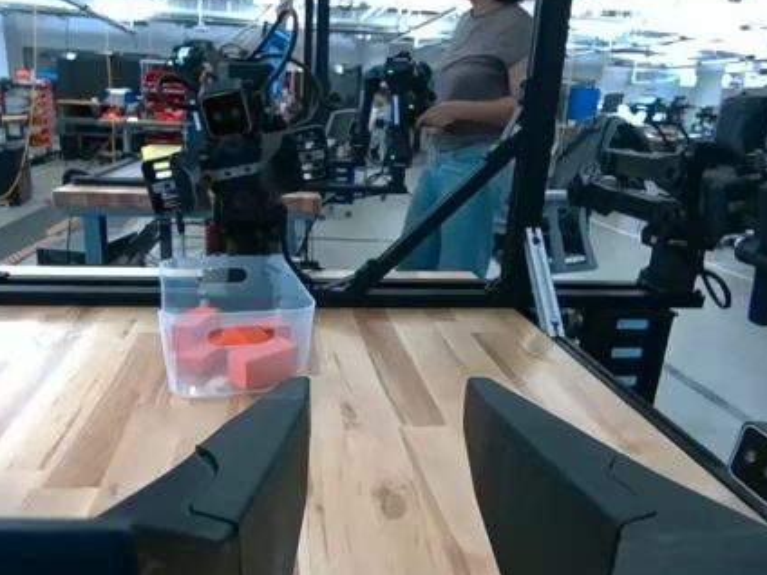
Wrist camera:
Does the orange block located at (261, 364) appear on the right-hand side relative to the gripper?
No.

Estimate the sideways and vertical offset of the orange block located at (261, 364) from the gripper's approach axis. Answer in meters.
It's 0.088 meters left and 0.179 meters down in the gripper's frame.

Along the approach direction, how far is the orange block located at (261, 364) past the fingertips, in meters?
It's 0.393 meters.

